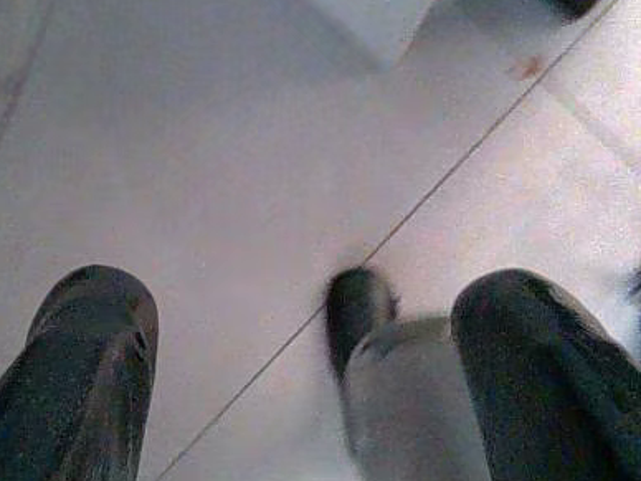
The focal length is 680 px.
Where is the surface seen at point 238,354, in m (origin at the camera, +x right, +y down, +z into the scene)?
(-0.078, 0.108, 0.626)

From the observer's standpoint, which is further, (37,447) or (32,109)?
(32,109)

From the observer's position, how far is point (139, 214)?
2.043 feet

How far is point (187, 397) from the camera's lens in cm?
62.9

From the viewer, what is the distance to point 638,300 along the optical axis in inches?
24.50

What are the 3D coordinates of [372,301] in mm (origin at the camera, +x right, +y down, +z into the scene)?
(45, 54, 601)

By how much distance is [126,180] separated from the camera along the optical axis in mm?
622

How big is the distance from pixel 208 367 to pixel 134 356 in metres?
0.562

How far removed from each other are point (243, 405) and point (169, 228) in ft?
0.599

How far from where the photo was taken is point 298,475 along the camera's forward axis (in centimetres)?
63.4

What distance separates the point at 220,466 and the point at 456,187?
0.345 m

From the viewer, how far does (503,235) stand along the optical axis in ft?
2.034

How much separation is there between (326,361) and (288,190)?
163mm

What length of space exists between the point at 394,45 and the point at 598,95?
20.5 cm

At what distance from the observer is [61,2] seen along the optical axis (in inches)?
24.25

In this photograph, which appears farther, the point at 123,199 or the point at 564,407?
the point at 123,199

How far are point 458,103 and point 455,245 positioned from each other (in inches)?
4.96

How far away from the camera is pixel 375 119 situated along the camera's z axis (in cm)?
61.1

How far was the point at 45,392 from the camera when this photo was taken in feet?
0.210

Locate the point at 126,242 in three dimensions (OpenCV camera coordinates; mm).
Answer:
(-185, 1, 625)
